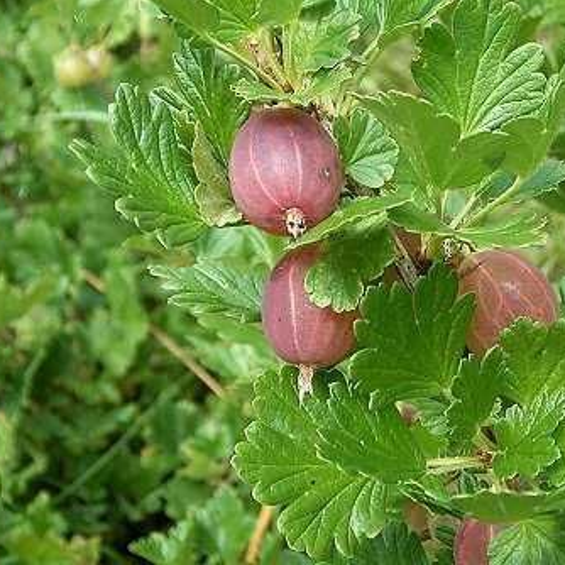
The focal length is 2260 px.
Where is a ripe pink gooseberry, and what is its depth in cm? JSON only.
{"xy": [303, 318], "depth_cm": 37.5}
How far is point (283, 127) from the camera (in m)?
0.362
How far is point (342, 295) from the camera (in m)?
0.368
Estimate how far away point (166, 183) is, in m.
0.390
